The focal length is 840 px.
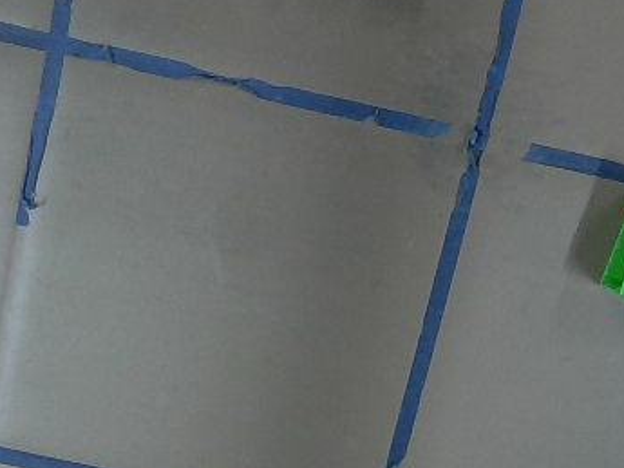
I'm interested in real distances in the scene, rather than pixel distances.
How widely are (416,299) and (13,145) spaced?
0.800 ft

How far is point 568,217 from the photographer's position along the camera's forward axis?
0.478m

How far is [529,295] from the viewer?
0.482m

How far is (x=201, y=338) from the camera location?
19.19 inches

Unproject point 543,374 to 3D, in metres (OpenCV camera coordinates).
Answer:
(0.135, 0.082, 0.487)

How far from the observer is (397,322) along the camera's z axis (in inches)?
19.09

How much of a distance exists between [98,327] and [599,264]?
0.954 ft

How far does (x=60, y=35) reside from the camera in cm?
47.1

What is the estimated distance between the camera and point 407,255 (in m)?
0.481

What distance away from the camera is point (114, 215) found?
48.1cm

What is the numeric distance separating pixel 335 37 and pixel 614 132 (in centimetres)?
16.4

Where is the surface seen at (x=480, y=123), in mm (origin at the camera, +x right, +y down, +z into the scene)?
(94, -61, 473)

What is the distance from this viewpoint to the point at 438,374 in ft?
1.600

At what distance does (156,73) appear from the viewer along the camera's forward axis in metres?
0.473

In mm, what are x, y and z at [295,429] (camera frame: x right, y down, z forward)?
(-10, 116, 492)

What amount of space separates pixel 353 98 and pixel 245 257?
0.108 m

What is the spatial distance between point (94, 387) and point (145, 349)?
0.125 feet

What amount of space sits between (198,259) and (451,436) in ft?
0.597
